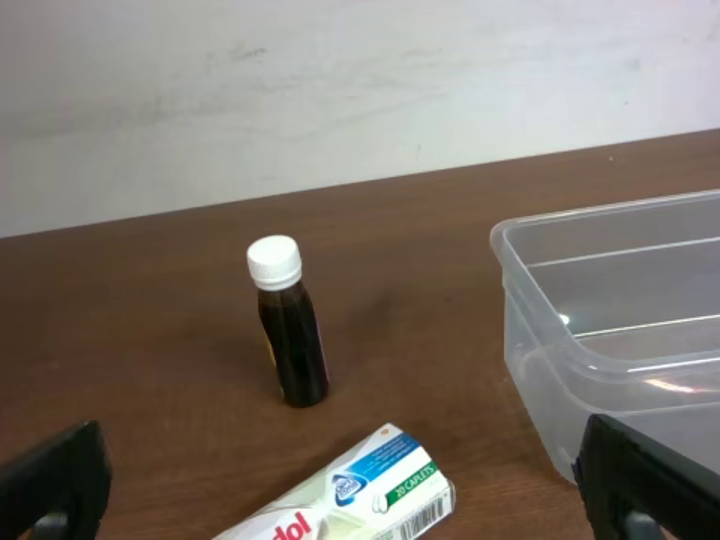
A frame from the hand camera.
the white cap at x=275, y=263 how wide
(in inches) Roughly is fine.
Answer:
1 inch.
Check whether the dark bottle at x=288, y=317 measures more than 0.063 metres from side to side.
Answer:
No.
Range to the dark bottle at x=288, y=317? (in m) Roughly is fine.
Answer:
0.29 metres.
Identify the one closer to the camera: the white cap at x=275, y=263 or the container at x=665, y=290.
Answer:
The white cap.
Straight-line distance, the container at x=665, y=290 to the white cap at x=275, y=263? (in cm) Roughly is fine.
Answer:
26 centimetres.
